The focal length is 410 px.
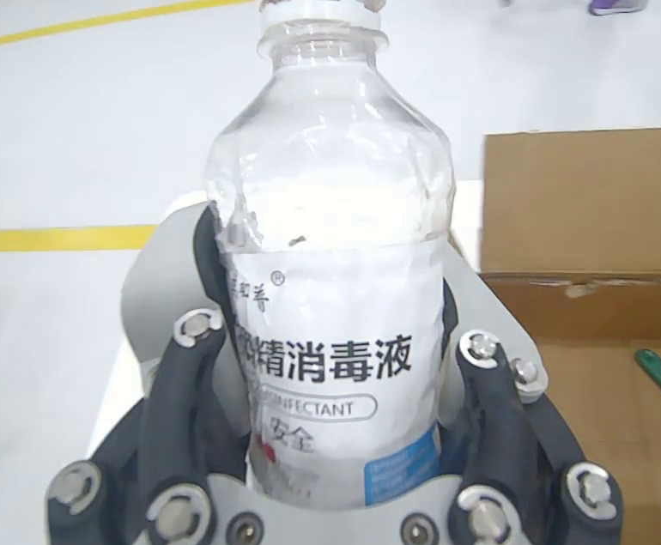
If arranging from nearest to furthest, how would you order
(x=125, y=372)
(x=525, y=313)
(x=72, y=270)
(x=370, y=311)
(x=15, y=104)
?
(x=370, y=311)
(x=525, y=313)
(x=125, y=372)
(x=72, y=270)
(x=15, y=104)

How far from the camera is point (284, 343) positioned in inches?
3.58

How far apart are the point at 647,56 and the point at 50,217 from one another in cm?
236.9

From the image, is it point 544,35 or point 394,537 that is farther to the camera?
point 544,35

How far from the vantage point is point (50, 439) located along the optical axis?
1198mm

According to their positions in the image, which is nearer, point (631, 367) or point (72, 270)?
point (631, 367)

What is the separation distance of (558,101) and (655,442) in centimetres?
133.9

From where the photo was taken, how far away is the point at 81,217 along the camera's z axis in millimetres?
1545

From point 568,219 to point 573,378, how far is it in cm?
22.3

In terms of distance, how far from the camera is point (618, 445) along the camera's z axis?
42.2 cm

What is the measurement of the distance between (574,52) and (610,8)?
0.315 metres

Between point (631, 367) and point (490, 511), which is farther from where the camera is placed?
point (631, 367)

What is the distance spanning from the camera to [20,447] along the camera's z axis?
1201 mm

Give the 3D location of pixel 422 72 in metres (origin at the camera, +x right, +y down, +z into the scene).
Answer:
(0.366, -0.791, 1.562)

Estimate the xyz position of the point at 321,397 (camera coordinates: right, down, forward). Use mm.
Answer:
(-2, 28, 94)

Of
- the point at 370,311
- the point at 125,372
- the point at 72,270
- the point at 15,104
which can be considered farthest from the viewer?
the point at 15,104

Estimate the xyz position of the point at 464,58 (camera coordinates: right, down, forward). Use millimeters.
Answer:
(534, -847, 1554)

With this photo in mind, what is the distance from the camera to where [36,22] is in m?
2.310

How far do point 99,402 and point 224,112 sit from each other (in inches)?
45.55

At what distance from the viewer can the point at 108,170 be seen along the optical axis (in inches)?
64.25

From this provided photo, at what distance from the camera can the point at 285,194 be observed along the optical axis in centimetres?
8.1

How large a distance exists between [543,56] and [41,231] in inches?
80.94

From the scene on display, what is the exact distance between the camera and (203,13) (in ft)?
6.618
